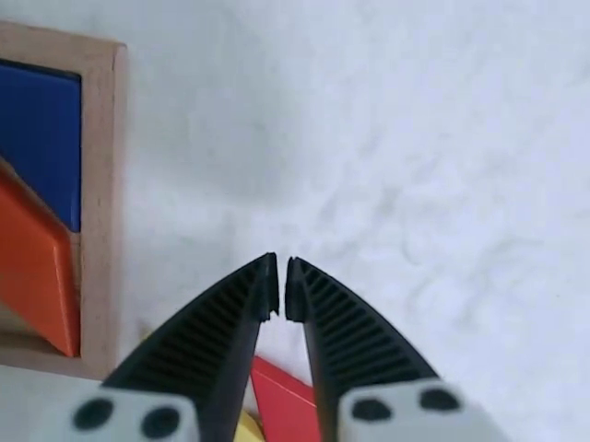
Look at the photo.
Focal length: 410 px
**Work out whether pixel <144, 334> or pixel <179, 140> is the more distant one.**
pixel <144, 334>

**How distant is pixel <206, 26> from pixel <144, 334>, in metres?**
0.111 meters

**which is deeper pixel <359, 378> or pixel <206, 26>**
pixel <206, 26>

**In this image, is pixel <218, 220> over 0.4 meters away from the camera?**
no

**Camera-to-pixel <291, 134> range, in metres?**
0.133 meters

